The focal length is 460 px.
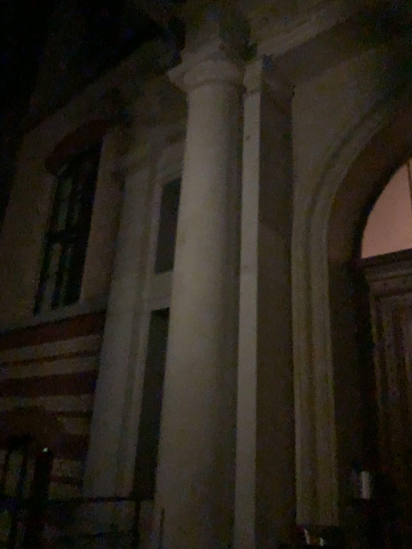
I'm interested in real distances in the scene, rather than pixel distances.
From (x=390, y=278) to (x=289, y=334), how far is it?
1169mm

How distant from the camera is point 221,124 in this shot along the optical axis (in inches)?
177

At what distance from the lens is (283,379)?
400cm

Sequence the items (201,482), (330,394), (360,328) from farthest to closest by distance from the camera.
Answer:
(360,328), (330,394), (201,482)

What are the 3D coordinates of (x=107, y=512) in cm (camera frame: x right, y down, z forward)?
(-64, 159, 303)

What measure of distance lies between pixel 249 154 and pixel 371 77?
4.53 ft

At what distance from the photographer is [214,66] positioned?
4691 millimetres

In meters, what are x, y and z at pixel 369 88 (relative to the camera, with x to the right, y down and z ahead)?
(1.59, -1.75, 4.48)

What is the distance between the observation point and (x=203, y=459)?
3451mm

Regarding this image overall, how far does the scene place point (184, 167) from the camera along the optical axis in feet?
14.9

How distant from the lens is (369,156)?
4.50 meters

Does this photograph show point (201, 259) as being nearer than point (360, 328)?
Yes

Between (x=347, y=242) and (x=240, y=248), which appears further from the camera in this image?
(x=347, y=242)

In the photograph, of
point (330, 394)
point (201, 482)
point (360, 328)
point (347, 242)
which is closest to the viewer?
point (201, 482)

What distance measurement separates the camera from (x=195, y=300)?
3898 mm

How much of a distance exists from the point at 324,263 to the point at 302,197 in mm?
705

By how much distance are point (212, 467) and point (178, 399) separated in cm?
56

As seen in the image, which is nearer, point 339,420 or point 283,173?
point 339,420

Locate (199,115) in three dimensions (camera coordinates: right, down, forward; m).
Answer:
(-0.06, -1.54, 4.66)

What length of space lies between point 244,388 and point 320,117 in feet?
9.54

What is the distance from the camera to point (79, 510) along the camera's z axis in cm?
295

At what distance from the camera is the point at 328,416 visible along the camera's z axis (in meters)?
3.87

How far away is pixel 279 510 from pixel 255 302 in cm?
167
